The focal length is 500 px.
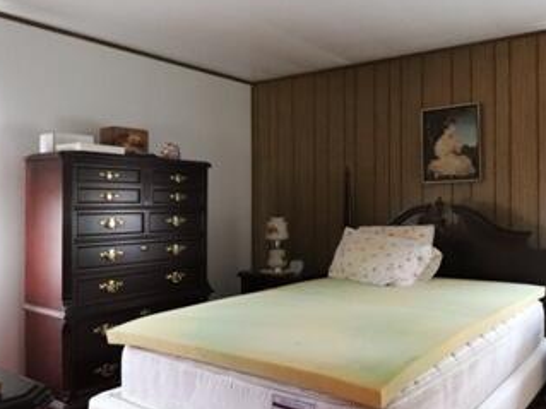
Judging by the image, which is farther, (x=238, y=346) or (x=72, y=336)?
(x=72, y=336)

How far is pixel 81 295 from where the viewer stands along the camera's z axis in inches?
124

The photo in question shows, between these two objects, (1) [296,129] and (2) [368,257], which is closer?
(2) [368,257]

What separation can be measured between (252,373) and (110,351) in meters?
1.76

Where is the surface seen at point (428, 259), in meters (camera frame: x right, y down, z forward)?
(1.05, 0.37, 3.21)

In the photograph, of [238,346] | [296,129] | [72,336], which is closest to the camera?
[238,346]

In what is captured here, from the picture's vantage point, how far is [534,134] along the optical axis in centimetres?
314

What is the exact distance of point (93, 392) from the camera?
3167mm

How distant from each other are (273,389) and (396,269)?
5.28 ft

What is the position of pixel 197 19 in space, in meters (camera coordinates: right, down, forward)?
(-0.45, -1.18, 3.33)

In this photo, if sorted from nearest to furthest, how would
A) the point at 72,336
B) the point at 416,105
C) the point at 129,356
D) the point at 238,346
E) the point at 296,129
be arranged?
the point at 238,346
the point at 129,356
the point at 72,336
the point at 416,105
the point at 296,129

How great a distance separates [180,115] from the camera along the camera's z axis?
4339mm

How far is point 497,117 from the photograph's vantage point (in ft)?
10.9

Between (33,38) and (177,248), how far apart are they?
1612mm

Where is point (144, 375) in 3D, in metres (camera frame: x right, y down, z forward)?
(-0.51, 0.71, 2.21)

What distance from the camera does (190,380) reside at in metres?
2.01

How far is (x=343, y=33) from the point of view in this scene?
342 cm

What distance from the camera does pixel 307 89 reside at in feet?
14.6

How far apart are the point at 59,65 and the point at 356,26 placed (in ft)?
6.55

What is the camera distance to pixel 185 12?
3221 mm

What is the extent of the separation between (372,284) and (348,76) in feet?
6.26

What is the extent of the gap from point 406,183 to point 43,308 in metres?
2.56

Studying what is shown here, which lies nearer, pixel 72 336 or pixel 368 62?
pixel 72 336
